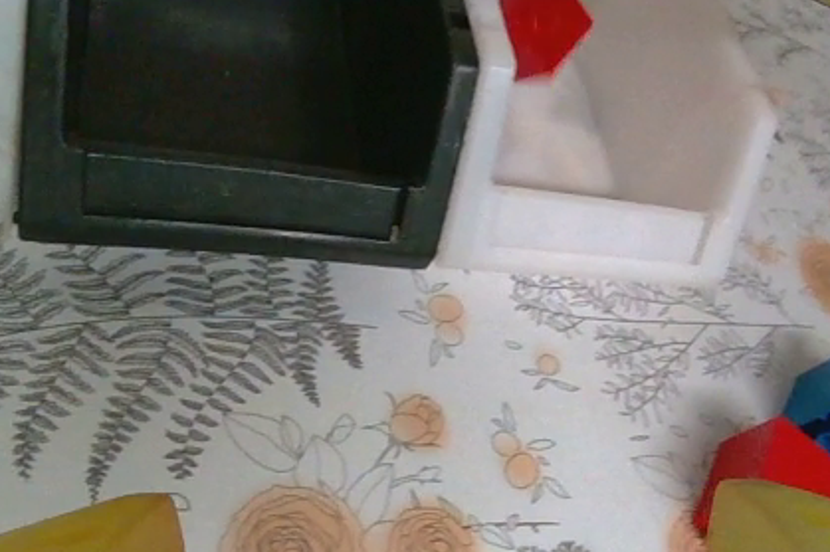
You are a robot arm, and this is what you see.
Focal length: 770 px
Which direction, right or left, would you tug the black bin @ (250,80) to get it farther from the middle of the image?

left

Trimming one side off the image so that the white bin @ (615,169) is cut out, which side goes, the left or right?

right

